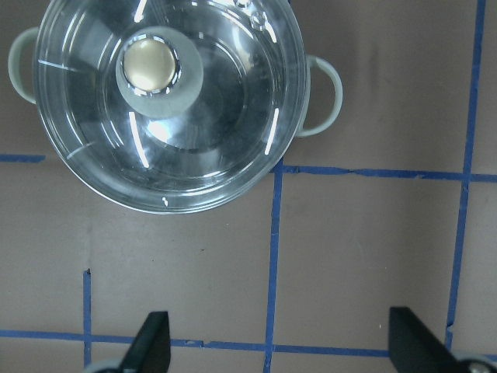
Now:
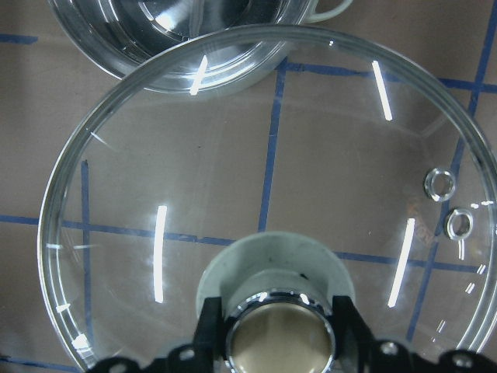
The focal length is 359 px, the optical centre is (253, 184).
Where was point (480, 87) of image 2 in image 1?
[469, 177]
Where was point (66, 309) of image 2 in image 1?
out of view
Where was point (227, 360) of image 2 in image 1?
out of view
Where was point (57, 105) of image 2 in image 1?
[63, 217]
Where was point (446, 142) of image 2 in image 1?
[444, 231]
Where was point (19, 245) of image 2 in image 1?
[18, 360]
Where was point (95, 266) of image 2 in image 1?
out of view
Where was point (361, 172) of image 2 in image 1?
[365, 265]
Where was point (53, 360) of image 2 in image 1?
out of view
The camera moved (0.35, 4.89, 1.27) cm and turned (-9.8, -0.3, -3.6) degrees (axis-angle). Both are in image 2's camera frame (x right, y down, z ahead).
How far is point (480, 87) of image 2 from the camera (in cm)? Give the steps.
In image 1: (469, 177)
Lens distortion: small
Corrected for the turn = (469, 177) rotated by (9.8, 0.3, 3.6) degrees = (477, 129)
Disparity in y = 129 − 87 = 42 px
Pixels from centre = 129 − 184 = -55 px
Depth = (focal length × move down − pixels from centre × move ahead) / disparity = (359 × 4.89 − (-55) × 1.27) / 42 = (1755.51 − (-69.85)) / 42 = 1825.36 / 42 = 43.5 cm
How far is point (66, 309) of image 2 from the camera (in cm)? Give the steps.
In image 1: out of view, so can't triangulate
Depth ≈ 19.9 cm
